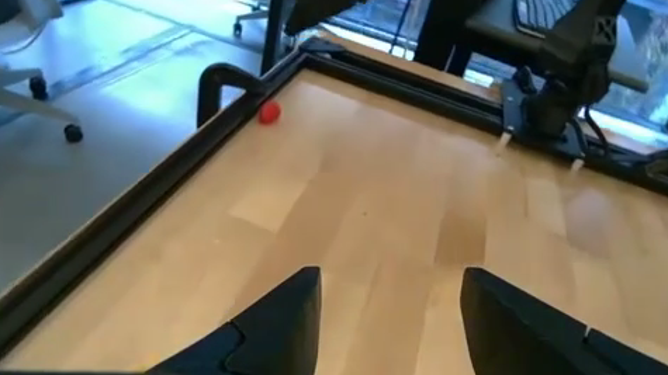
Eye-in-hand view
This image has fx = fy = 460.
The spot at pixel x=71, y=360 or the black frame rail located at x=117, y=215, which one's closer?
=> The spot at pixel x=71, y=360.
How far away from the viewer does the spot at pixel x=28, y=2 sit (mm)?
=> The depth is 1506 mm.
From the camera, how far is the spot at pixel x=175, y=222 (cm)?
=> About 38.6 cm from the camera.
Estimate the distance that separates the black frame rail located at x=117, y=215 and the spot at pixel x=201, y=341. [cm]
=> approx 32.9 cm
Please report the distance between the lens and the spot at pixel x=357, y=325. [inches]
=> About 13.5 in from the camera.
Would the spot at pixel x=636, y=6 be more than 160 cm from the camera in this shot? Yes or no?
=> Yes
